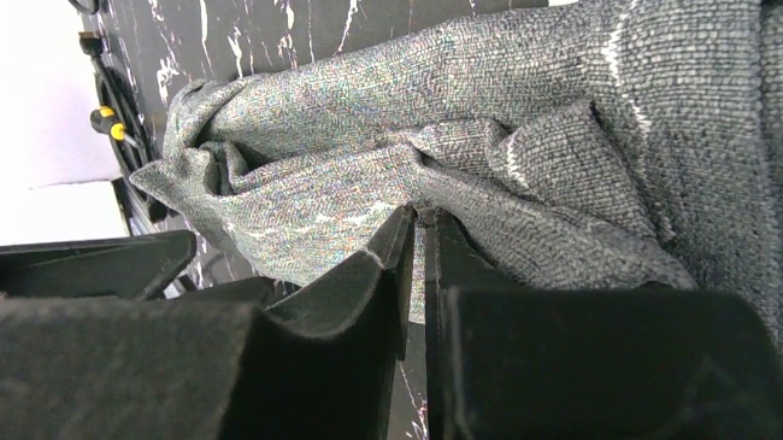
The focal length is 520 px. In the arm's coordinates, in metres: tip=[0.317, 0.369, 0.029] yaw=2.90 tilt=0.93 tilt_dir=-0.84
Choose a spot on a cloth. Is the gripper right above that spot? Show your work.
Cloth: pixel (612, 123)
Going straight down, the gripper lands at: (455, 201)
Error right in the image ≈ 0.056 m
Error up in the image ≈ 0.044 m
Image right, in the arm's axes = (cos(yaw), sin(yaw)) = (cos(2.90), sin(2.90)) = (-0.971, 0.239)
Image up, in the arm's axes = (-sin(yaw), cos(yaw)) = (-0.239, -0.971)
Move = error right × image right + error up × image up = 0.056 × (-0.971, 0.239) + 0.044 × (-0.239, -0.971) = (-0.065, -0.029) m
New position = tip + move = (0.317, 0.369) + (-0.065, -0.029) = (0.252, 0.340) m
Length of the move = √((-0.065)² + (-0.029)²) = 0.071 m
Lined up (within 0.02 m)? 0.071 ≥ 0.02, so no
